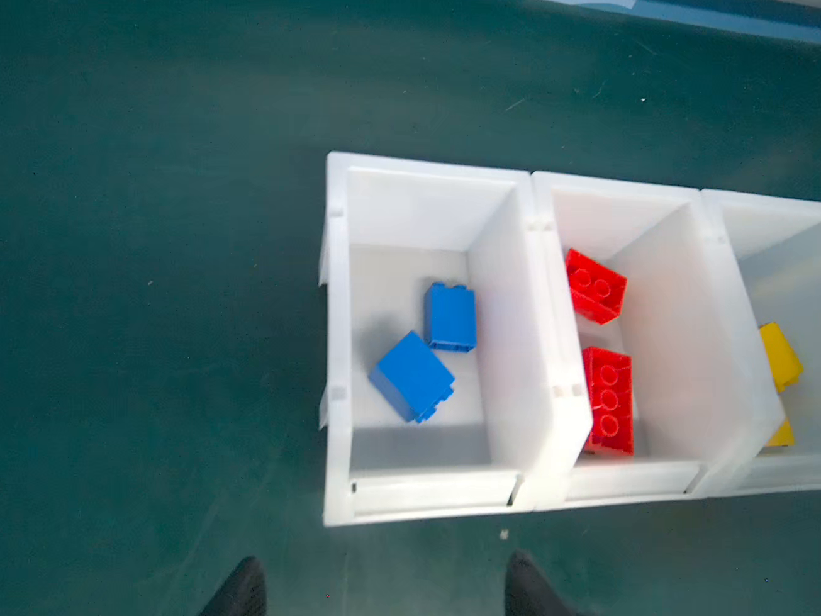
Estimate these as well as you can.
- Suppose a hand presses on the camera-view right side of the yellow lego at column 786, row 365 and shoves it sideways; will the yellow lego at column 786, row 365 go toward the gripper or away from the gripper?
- toward the gripper
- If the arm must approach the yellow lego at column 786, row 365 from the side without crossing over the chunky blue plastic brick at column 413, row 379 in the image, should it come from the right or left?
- right
